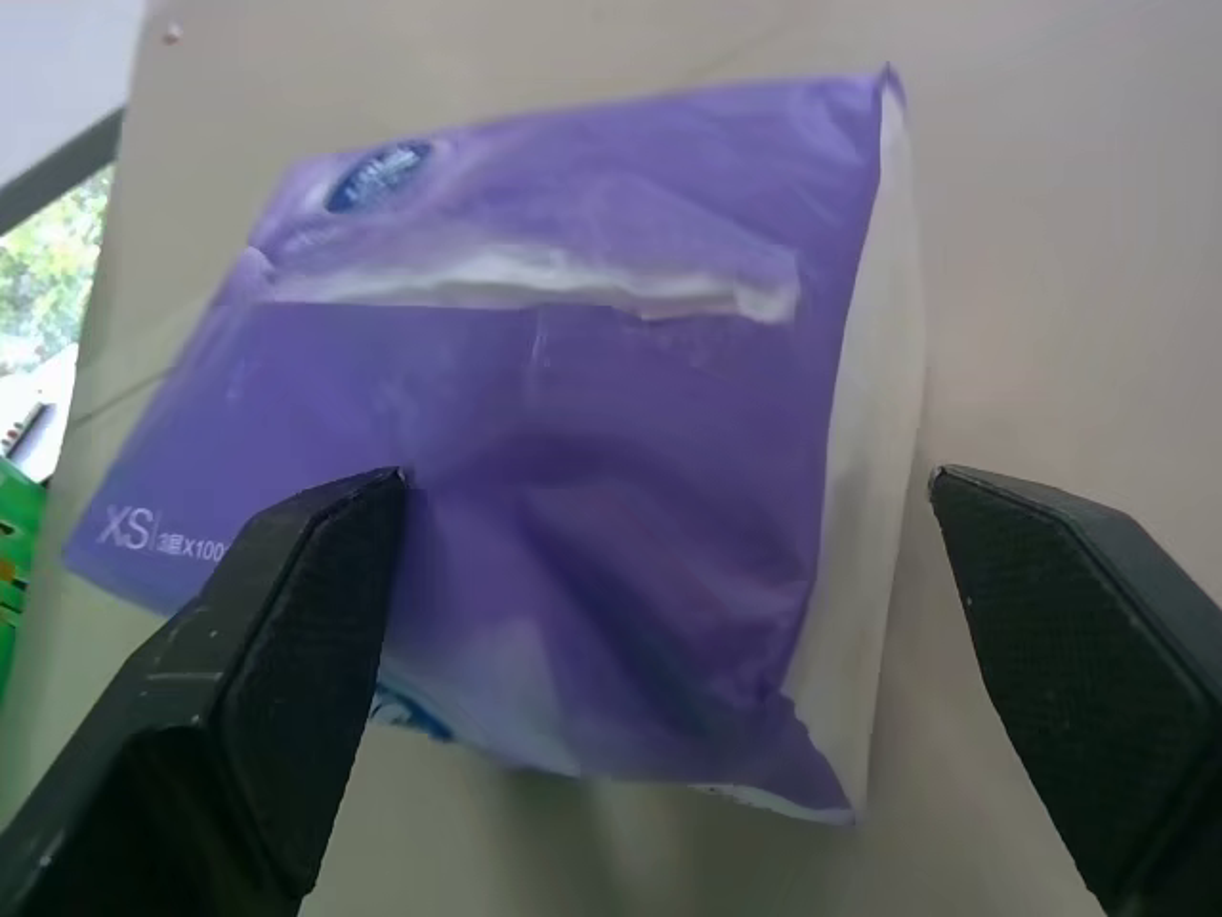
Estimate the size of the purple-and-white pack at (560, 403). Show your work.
Real size ≈ 12.2 cm
Edges: (184, 350), (912, 454)
Apparent size = √((912 - 184)² + (454 - 350)²) = 735 px
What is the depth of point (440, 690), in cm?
8.8
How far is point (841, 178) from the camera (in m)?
0.10
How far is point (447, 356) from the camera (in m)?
0.10
